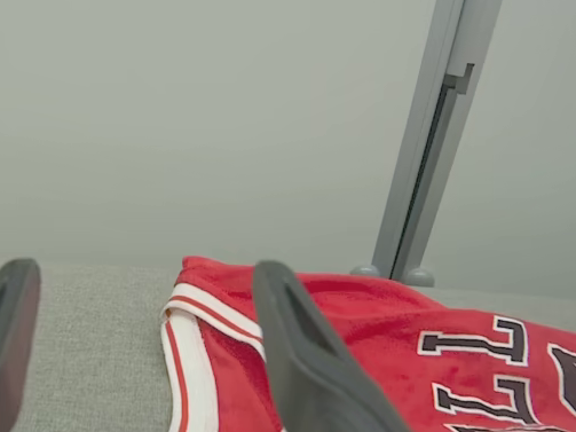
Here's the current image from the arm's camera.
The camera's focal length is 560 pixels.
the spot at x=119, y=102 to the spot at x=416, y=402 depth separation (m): 0.36
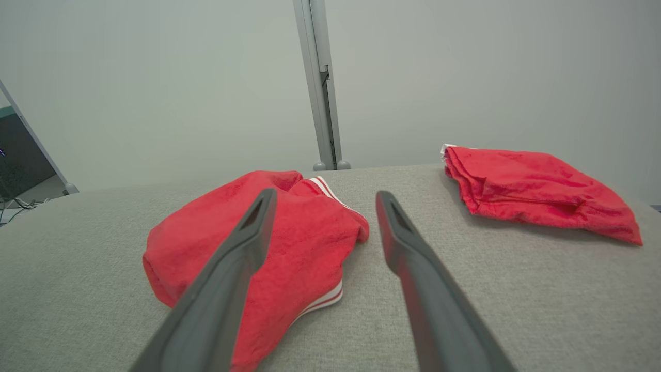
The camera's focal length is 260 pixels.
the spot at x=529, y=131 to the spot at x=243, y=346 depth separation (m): 0.45
